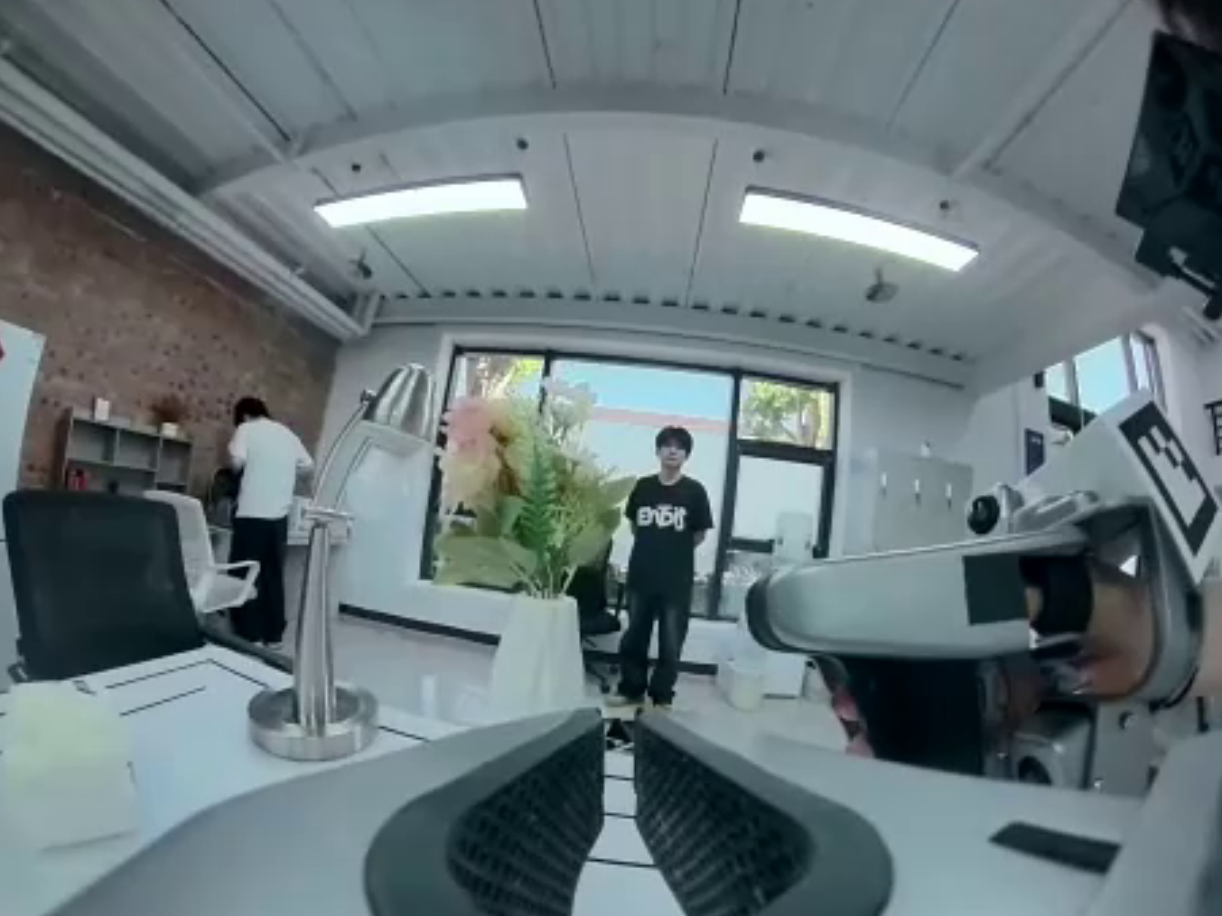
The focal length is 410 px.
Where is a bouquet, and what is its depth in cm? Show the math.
Pixel: (532, 508)
Opposite edges: (526, 593), (543, 401)
Size in the image = sqrt((543 - 526)**2 + (593 - 401)**2) = 193 px
Real size ~ 12.7 cm
Distance from the camera = focal length * real size / size in the image = 410 * 12.7 / 193 = 27.0 cm
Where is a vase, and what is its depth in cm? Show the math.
Pixel: (537, 668)
Opposite edges: (495, 659), (581, 650)
Size in the image = sqrt((581 - 495)**2 + (659 - 650)**2) = 86 px
Real size ~ 5.9 cm
Distance from the camera = focal length * real size / size in the image = 410 * 5.9 / 86 = 28.1 cm
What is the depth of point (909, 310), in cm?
245.1
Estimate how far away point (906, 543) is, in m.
2.530
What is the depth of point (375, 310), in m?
3.172
